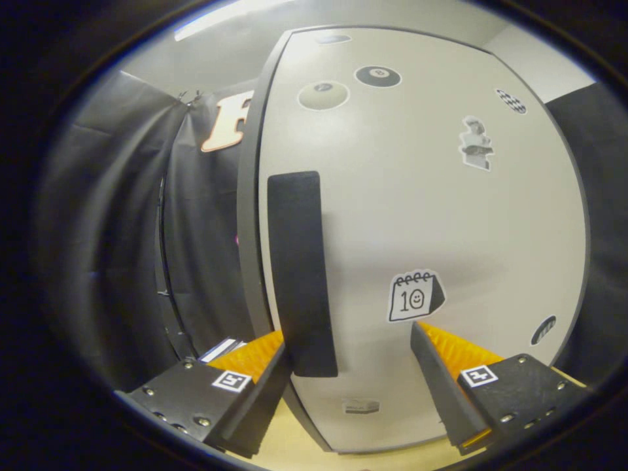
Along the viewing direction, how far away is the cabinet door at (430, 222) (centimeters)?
Roughly 13.3 centimeters from the viewpoint.
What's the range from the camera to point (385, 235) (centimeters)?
About 13.7 centimeters.
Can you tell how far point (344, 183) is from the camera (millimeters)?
142 millimeters.
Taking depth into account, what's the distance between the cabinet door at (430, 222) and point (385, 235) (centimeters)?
3.5 centimeters
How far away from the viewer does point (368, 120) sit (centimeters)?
I'd estimate 14.3 centimeters.
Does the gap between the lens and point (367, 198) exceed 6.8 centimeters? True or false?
true
